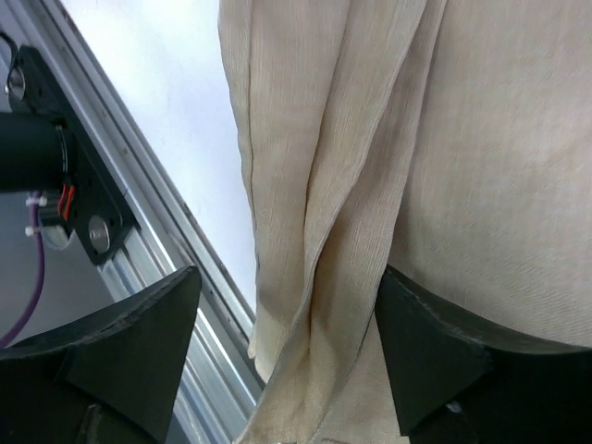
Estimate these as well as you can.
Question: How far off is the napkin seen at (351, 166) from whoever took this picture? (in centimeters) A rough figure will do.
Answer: 13

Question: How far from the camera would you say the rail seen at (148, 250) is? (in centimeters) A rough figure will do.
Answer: 26

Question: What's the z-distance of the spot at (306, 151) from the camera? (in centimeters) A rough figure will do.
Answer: 13

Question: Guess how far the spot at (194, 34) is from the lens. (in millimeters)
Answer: 205

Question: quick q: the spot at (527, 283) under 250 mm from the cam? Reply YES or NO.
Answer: YES

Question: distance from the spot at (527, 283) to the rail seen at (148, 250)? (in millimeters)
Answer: 232

